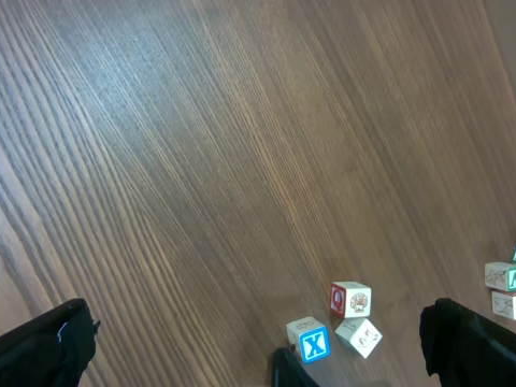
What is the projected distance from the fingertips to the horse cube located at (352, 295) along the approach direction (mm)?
200 mm
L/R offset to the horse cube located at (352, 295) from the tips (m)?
0.090 m right
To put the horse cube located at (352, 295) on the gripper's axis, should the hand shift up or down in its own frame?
down
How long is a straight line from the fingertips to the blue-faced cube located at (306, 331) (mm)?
263 mm
